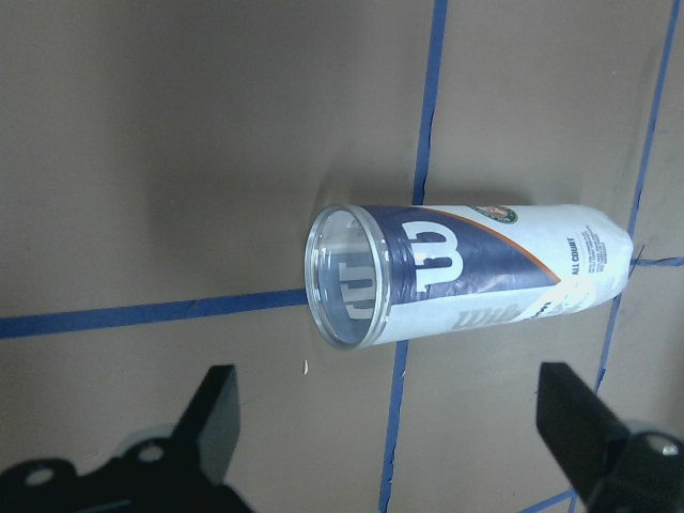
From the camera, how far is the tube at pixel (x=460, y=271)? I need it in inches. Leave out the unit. 9.8
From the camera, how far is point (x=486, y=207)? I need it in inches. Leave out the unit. 11.4
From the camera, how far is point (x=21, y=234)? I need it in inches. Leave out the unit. 8.4
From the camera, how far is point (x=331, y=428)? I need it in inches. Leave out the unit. 12.8
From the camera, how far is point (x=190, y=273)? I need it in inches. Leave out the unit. 10.0
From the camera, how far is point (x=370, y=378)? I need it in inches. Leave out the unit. 13.1
